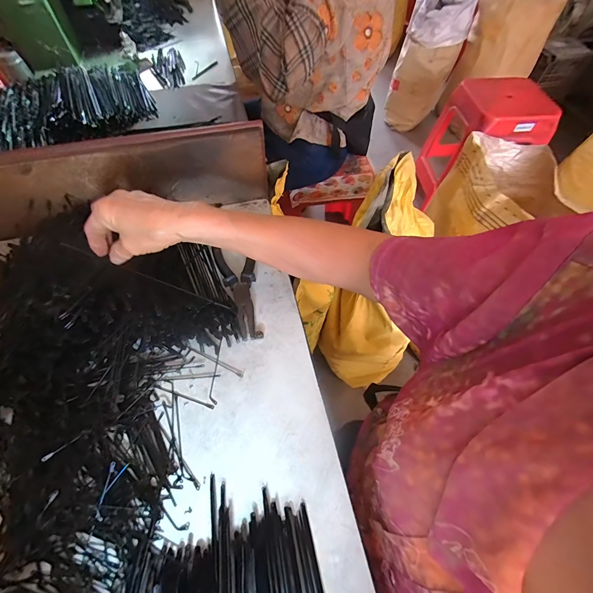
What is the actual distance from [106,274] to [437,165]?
1.76 meters

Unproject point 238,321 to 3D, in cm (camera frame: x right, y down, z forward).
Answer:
(-7.3, 3.1, 37.6)

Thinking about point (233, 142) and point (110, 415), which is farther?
point (233, 142)

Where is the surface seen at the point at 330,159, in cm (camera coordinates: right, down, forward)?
(9.0, -36.3, 80.0)

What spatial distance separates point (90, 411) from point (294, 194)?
77.4 centimetres

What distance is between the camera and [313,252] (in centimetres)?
32.0

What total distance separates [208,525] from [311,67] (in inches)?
26.85

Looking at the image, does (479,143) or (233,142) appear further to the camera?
(479,143)

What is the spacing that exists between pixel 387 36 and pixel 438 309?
2.252 ft

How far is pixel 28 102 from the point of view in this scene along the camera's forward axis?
55.6cm

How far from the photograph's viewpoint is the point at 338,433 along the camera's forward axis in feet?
1.56

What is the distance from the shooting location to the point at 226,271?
0.40 m

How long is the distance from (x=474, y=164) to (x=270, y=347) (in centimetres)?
70.8

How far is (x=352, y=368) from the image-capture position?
1.02m

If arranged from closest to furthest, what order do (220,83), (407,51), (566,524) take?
(566,524) → (220,83) → (407,51)

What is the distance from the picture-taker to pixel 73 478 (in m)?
0.28

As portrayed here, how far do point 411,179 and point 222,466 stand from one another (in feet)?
2.60

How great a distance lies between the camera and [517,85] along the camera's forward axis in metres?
1.18

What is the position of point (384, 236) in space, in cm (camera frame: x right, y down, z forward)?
(9.3, -6.3, 32.1)

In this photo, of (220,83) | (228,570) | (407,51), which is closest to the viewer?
(228,570)

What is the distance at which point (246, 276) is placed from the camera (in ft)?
1.29

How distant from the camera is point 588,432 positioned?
140 mm

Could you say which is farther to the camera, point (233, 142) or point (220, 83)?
point (220, 83)
